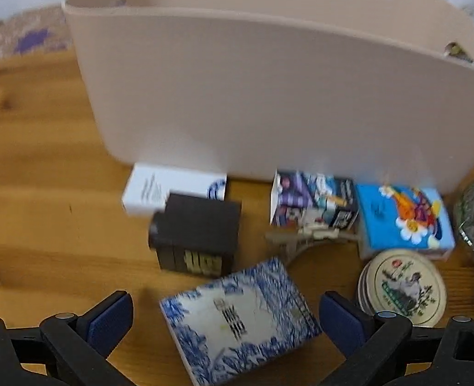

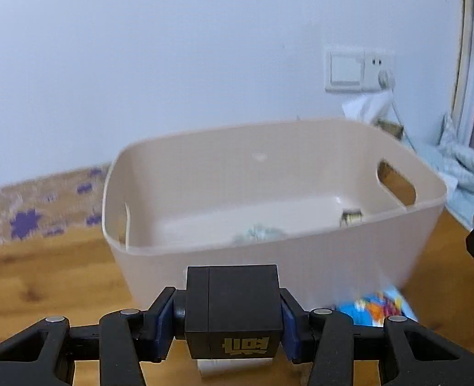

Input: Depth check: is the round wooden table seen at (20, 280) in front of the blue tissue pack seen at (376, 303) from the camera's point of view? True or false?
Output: false
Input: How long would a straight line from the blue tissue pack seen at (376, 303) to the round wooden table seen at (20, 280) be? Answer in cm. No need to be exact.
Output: Roughly 39 cm in a straight line.
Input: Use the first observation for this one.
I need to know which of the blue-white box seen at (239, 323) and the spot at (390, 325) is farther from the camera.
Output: I think the blue-white box seen at (239, 323).
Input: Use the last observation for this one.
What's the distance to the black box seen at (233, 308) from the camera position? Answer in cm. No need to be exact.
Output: Around 12 cm.
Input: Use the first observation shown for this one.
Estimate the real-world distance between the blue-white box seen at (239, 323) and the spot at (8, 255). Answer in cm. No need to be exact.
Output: Estimated: 15 cm.
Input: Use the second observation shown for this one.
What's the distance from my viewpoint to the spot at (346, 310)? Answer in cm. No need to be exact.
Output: Depth: 28 cm.
